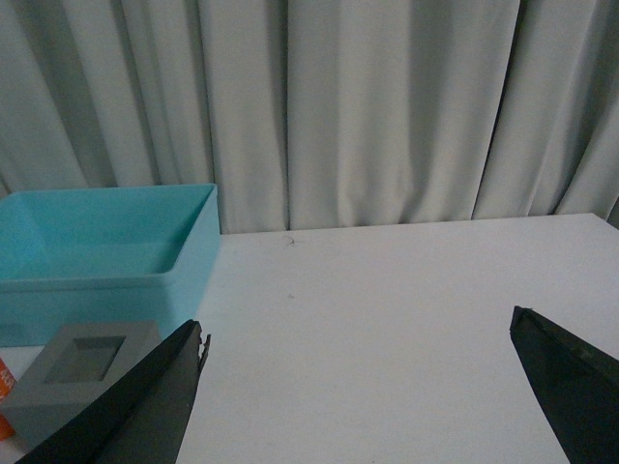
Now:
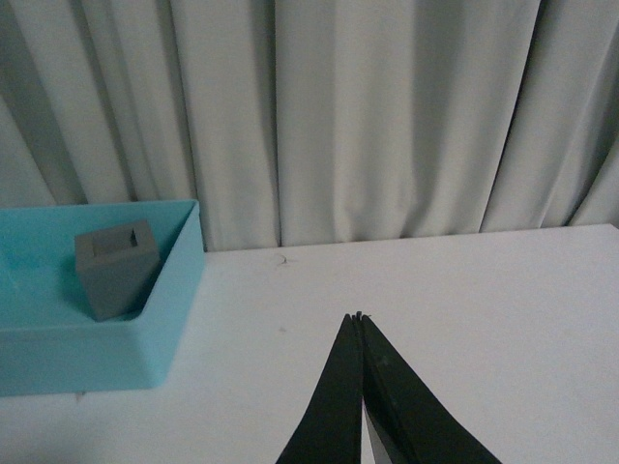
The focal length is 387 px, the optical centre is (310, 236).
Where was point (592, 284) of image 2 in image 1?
[571, 263]
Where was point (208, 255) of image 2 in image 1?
[223, 237]
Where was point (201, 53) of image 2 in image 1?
[223, 53]
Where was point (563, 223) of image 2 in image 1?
[549, 212]
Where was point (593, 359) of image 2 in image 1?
[567, 322]
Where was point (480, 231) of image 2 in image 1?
[472, 218]
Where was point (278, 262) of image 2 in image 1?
[286, 243]
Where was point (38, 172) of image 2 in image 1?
[75, 158]
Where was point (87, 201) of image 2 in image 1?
[118, 185]
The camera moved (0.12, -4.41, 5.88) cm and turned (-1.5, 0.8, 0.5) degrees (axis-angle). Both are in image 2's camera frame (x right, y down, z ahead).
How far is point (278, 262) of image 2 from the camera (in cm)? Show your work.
In image 1: (286, 243)
Lens distortion: small
Corrected for the turn = (286, 243) rotated by (1.5, -0.8, -0.5) degrees = (281, 233)
Disparity in y = 233 - 262 = -29 px
Pixels from centre = 233 - 236 = -3 px
Depth = (focal length * move down - pixels from centre * move ahead) / disparity = (387 * (-4.41) - (-3) * 5.88) / (-29) = (-1706.67 - (-17.64)) / (-29) = -1689.03 / (-29) = 58.2 cm
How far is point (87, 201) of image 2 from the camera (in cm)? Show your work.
In image 1: (118, 185)
Lens distortion: small
Corrected for the turn = (118, 185) rotated by (1.5, -0.8, -0.5) degrees = (110, 176)
Disparity in y = 176 - 201 = -25 px
Pixels from centre = 176 - 236 = -60 px
Depth = (focal length * move down - pixels from centre * move ahead) / disparity = (387 * (-4.41) - (-60) * 5.88) / (-25) = (-1706.67 - (-352.8)) / (-25) = -1353.87 / (-25) = 54.2 cm
